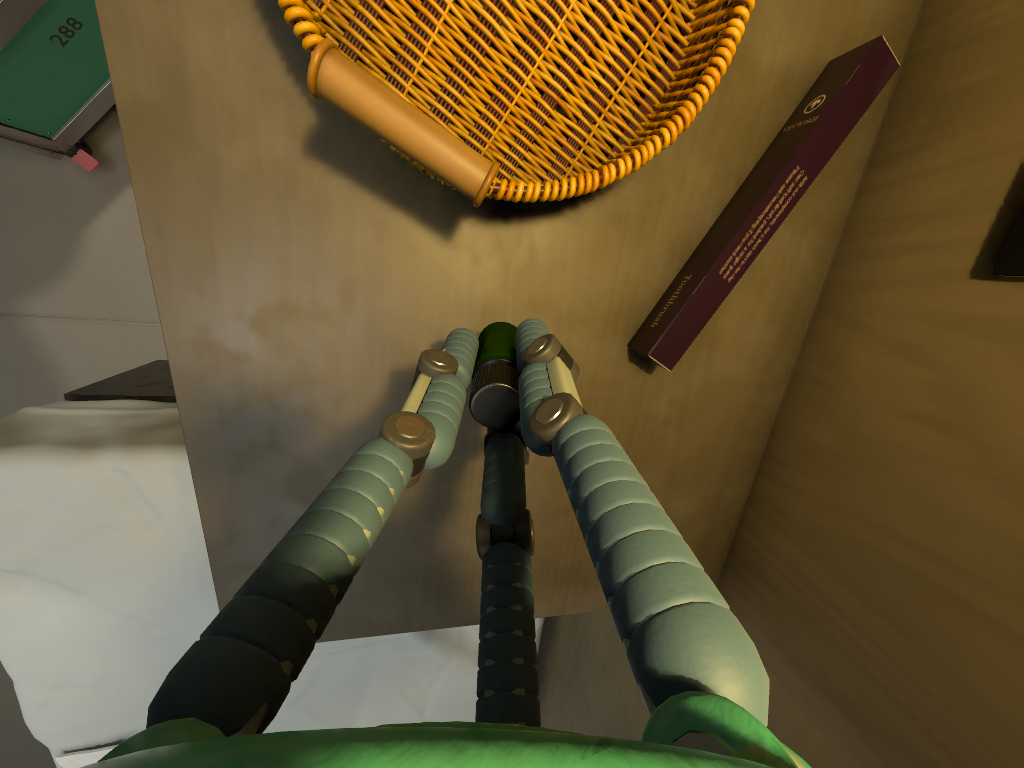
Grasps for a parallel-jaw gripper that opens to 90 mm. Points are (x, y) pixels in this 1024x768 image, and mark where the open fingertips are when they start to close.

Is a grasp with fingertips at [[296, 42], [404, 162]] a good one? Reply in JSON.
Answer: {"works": false, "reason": "finger_hits_object"}

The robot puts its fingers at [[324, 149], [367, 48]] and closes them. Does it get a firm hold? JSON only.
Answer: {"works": true}

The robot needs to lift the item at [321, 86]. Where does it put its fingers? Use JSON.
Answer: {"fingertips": [[394, 192], [435, 107]]}

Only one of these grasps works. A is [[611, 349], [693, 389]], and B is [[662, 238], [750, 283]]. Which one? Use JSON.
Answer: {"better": "B", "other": "off_balance"}

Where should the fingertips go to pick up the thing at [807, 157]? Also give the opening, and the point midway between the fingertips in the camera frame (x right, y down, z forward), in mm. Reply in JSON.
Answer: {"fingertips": [[727, 159], [797, 211]], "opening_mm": 62, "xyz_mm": [152, -119, 216]}

